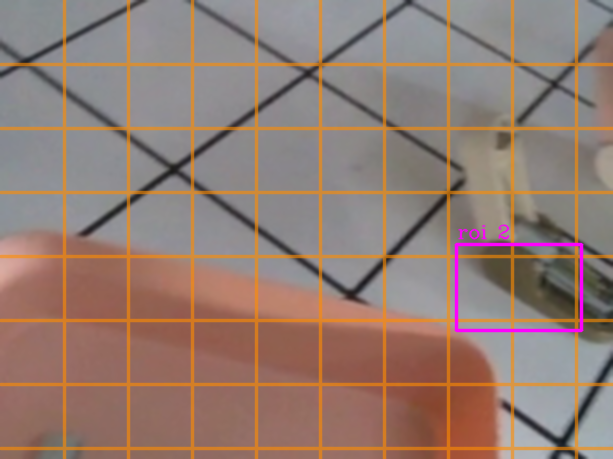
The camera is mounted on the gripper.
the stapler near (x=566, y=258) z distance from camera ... 35.5 cm
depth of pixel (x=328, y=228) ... 37.4 cm
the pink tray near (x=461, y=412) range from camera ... 29.9 cm
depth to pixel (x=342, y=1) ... 48.7 cm
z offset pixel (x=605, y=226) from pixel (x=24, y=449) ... 11.3 cm
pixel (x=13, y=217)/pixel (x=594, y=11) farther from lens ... pixel (x=594, y=11)
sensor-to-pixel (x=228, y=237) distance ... 36.1 cm
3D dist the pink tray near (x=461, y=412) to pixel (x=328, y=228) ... 10.9 cm
